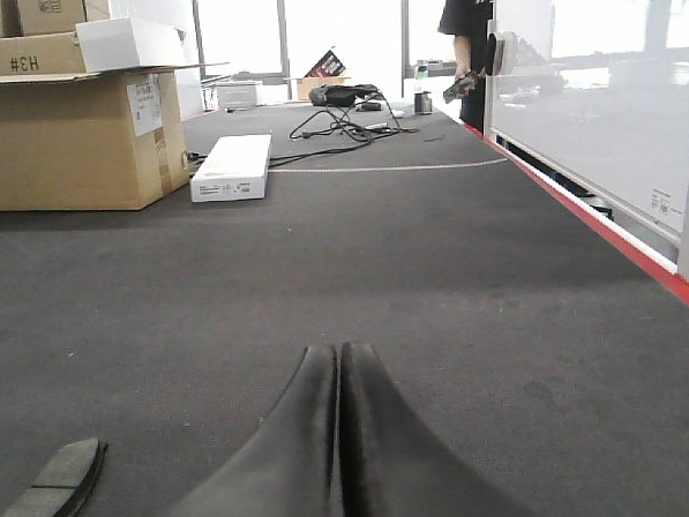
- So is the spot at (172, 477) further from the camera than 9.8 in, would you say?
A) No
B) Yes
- B
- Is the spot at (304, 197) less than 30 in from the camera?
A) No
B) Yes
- A
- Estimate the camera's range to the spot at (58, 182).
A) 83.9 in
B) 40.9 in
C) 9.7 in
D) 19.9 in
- B
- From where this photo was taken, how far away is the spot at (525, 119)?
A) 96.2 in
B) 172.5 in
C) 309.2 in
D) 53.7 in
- D
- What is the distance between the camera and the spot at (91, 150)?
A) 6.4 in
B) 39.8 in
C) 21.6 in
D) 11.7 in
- B
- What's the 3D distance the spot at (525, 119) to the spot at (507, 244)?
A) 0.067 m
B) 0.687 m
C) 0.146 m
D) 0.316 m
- B
